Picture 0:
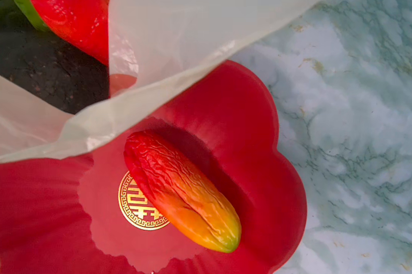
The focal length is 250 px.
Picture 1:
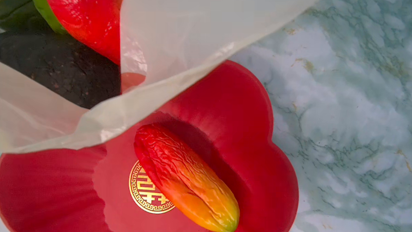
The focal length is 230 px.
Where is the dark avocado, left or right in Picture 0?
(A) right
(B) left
(B) left
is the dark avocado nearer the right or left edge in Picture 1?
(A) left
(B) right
(A) left
